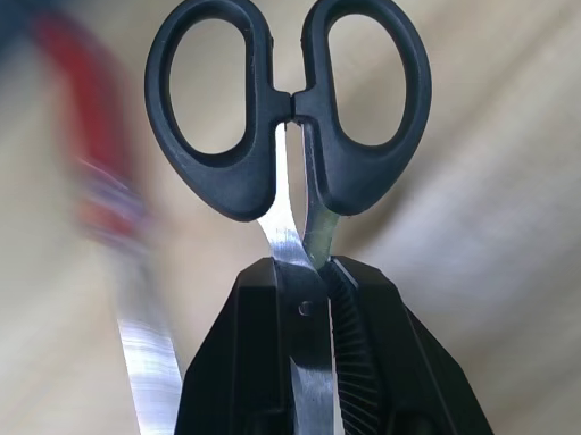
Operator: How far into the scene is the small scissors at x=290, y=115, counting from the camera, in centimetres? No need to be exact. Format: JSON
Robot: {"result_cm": 9}
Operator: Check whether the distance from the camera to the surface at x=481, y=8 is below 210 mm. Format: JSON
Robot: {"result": true}
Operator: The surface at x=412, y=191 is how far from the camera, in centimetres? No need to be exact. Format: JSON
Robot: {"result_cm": 16}
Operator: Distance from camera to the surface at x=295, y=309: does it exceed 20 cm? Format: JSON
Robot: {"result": false}
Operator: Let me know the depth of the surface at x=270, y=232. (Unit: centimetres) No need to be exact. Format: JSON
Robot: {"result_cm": 9}
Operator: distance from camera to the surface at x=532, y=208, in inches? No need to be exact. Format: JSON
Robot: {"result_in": 6}
